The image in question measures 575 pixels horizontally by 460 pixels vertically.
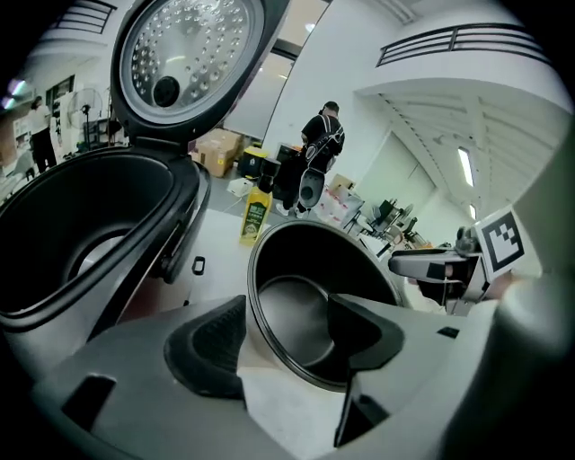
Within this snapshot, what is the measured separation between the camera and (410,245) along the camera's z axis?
3893 millimetres

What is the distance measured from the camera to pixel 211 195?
5.365ft

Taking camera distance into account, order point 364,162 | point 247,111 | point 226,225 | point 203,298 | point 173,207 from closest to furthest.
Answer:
point 173,207 < point 203,298 < point 226,225 < point 247,111 < point 364,162

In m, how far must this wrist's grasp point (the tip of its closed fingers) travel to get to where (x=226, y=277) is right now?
0.205

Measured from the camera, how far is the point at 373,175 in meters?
2.873

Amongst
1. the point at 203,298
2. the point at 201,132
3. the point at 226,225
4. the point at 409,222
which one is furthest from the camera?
the point at 409,222

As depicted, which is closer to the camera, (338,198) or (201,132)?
(201,132)

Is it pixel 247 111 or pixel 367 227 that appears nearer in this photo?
pixel 247 111

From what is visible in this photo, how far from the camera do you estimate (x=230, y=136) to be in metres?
2.033

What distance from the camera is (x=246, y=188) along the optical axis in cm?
190.5

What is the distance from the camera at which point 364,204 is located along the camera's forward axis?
10.502 feet

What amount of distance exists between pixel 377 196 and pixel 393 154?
1144mm

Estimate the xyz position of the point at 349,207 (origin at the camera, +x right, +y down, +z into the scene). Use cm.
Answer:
(129.1, -46.4, 273.9)

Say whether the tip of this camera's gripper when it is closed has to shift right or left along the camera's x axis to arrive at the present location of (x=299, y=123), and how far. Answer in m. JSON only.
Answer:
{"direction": "right", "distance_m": 0.194}

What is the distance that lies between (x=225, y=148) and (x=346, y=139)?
7.399 ft

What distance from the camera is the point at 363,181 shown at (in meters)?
2.946

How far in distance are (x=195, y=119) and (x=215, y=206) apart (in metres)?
1.603

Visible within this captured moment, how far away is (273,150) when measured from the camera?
2.358m

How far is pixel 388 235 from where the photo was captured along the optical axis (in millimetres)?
3138

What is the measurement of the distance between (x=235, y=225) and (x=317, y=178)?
1.364 meters

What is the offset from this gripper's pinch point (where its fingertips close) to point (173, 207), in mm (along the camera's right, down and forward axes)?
(-104, -72, -17)

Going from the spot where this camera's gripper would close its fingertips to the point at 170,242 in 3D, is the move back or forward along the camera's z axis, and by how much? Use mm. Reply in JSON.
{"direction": "back", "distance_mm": 27}

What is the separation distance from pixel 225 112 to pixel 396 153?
13.239ft

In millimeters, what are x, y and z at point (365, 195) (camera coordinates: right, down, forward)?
(1977, -886, 3179)

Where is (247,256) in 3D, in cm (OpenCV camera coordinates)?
(-9.9, 6.5, 31.7)

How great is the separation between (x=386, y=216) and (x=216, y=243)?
3885 mm
